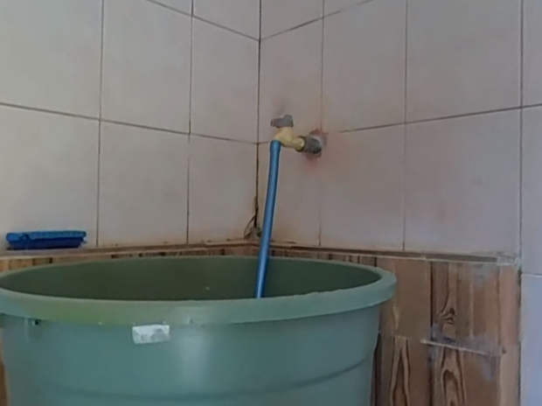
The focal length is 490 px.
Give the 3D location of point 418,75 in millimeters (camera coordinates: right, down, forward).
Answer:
(247, -213, 822)

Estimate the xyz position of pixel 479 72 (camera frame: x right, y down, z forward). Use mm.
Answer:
(342, -215, 805)

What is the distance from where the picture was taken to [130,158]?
0.924 m

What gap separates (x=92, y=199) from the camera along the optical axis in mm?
865

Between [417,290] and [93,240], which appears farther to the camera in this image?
[93,240]

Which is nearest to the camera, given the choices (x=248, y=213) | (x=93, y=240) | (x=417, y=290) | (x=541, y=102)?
(x=541, y=102)

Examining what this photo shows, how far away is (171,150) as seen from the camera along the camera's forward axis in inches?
38.92

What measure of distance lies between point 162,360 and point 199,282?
1.484 feet

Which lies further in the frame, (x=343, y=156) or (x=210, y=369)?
(x=343, y=156)

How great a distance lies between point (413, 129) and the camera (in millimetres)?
851

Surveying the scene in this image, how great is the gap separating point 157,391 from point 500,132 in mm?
612

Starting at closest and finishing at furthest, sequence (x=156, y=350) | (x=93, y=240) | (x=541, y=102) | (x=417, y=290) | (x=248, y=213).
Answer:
(x=156, y=350), (x=541, y=102), (x=417, y=290), (x=93, y=240), (x=248, y=213)

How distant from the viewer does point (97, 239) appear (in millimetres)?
868

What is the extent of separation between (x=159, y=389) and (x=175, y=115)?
2.126 feet

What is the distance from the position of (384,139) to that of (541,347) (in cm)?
43.1

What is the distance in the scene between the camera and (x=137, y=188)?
0.935 m

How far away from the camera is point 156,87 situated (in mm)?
933

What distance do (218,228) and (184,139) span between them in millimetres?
207

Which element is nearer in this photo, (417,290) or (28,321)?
(28,321)

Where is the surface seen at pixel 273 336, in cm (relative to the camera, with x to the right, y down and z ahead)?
(0.2, 11.4, 41.9)

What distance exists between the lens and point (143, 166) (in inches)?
37.33

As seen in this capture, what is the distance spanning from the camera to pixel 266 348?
1.387ft

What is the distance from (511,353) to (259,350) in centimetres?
45.6
